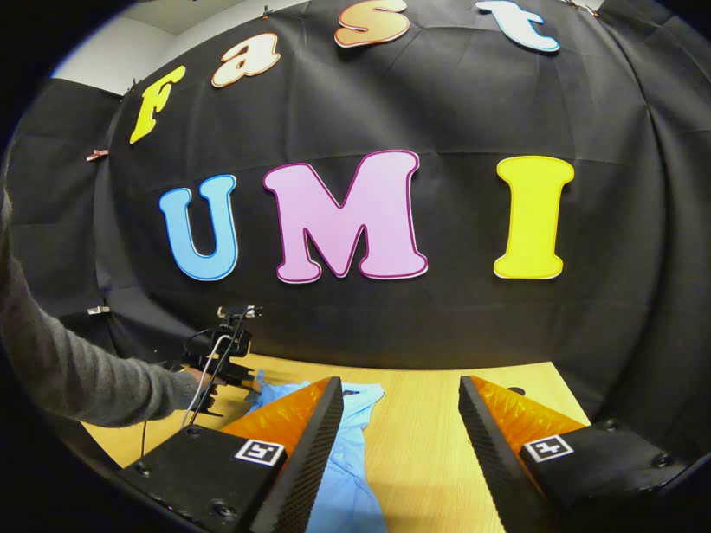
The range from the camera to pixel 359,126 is 21.0 in.
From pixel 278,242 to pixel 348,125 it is 13.8 in.
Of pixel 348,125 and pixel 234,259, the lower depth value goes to pixel 348,125.
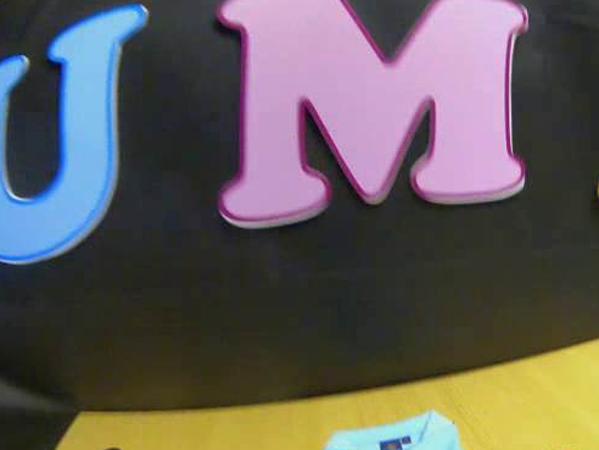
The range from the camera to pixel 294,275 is 17.1 in.
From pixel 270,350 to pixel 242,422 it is 5.6 in.
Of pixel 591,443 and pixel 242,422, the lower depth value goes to pixel 591,443.
